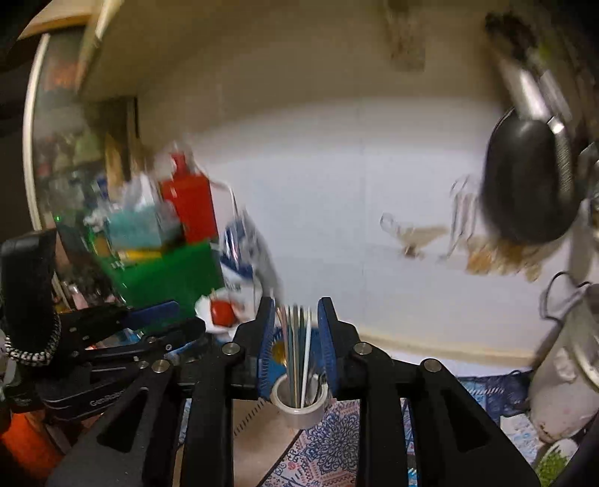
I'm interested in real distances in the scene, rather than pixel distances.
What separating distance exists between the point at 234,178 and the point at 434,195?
1.559 feet

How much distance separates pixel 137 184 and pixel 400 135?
0.639 metres

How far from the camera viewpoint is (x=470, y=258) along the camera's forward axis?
348mm

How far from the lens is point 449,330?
41.7 centimetres

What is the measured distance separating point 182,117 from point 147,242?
1.357 feet

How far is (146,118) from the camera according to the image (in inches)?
28.00

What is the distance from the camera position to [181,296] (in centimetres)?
56.2

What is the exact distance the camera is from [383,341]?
1.640 feet

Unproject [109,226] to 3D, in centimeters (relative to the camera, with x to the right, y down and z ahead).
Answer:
(-53.8, -6.1, 51.8)

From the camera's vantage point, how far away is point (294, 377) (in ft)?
1.238

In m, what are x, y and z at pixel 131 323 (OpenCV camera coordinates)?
(-0.147, 0.069, 0.166)

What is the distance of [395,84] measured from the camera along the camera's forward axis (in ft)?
0.987

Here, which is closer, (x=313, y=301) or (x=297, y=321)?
(x=297, y=321)

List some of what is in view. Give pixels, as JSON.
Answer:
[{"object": "patterned cloth", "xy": [330, 445]}]

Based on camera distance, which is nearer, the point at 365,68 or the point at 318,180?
the point at 365,68

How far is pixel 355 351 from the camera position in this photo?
75 mm

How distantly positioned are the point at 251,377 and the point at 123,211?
661 millimetres

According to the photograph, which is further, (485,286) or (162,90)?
(162,90)
